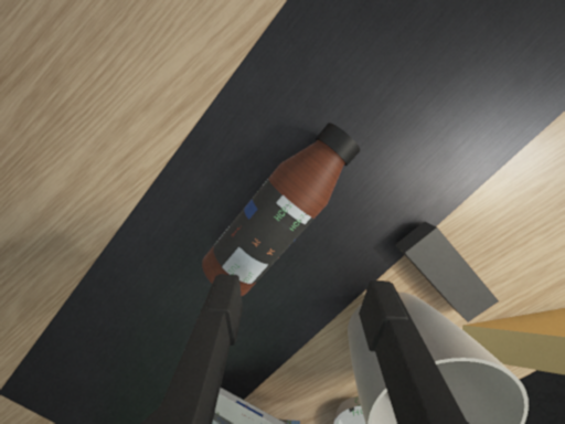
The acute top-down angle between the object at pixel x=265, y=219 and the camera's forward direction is 40 degrees.
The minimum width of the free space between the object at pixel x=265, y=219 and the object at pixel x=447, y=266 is 8.2 cm.
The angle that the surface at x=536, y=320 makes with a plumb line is 0 degrees.
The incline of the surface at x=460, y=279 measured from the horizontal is 0 degrees.
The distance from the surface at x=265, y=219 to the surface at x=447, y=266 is 16.2 cm.
